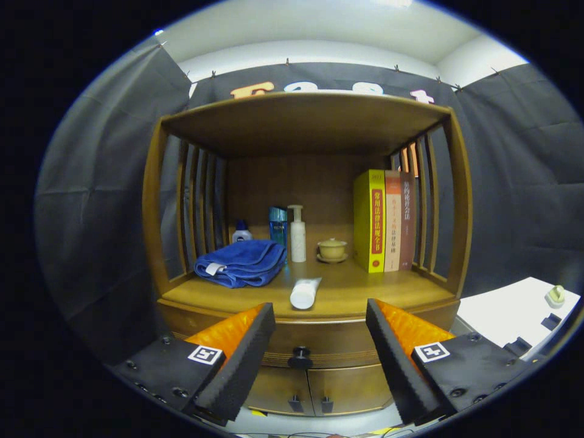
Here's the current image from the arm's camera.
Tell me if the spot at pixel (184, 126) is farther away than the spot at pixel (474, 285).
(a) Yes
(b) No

(b) No

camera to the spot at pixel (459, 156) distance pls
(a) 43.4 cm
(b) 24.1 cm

(b) 24.1 cm

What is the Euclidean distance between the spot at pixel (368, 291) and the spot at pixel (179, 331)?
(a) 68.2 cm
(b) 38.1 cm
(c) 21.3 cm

(b) 38.1 cm

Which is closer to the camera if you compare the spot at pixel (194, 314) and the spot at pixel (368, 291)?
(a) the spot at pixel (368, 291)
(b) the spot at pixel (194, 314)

(b) the spot at pixel (194, 314)

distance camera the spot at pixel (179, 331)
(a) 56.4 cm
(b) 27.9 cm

(b) 27.9 cm

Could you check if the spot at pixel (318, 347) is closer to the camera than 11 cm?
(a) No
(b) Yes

(a) No

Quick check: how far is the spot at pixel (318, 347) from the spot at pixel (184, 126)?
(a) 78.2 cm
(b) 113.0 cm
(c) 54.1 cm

(c) 54.1 cm

